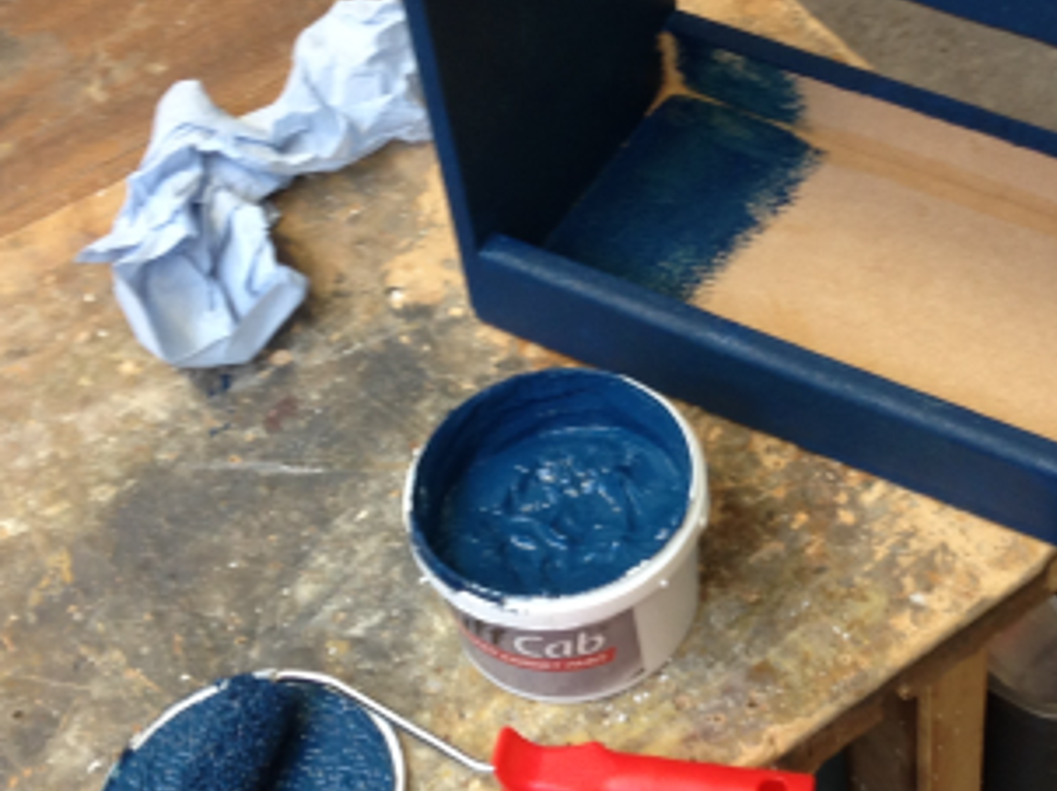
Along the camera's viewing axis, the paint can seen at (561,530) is 121 centimetres out.
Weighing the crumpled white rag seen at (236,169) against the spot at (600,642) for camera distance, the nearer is the spot at (600,642).
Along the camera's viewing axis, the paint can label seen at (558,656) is 117 centimetres out.
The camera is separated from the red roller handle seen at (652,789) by 115 centimetres.
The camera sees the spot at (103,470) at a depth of 130 centimetres.
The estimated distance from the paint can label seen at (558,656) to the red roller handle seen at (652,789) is 7 centimetres.
